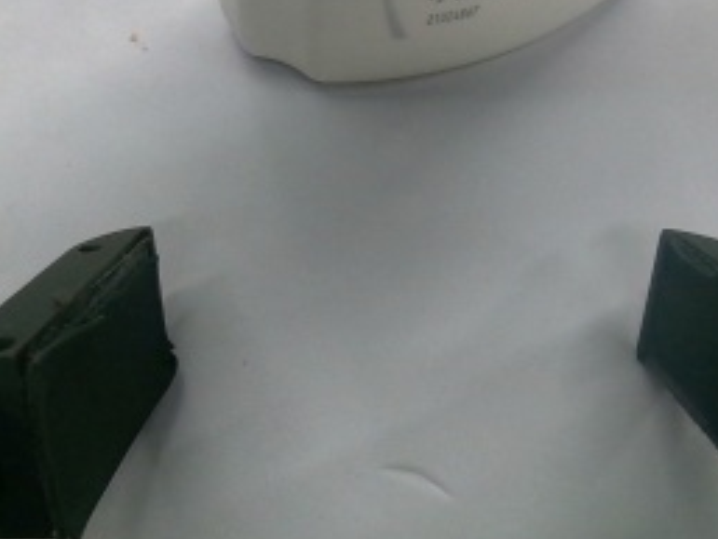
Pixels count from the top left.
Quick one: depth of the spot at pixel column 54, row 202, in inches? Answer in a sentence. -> Looking through the camera, the spot at pixel column 54, row 202 is about 4.5 inches away.
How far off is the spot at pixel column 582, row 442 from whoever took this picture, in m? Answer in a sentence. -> The spot at pixel column 582, row 442 lies at roughly 0.097 metres from the camera.
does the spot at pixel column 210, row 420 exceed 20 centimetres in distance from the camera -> no
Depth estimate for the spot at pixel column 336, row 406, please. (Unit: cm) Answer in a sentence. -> The estimated depth of the spot at pixel column 336, row 406 from the camera is 9.9 centimetres.
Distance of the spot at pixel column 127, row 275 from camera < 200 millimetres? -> yes
